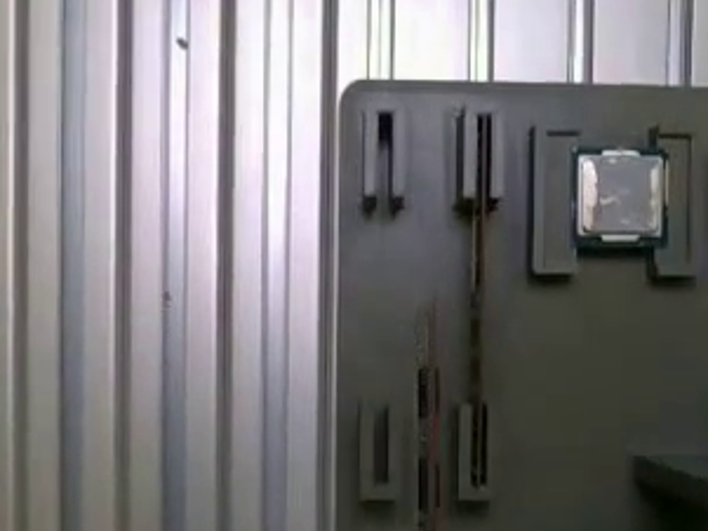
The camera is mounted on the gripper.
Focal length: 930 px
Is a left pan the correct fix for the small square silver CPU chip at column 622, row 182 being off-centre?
no
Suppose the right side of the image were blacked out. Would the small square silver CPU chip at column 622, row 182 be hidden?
yes
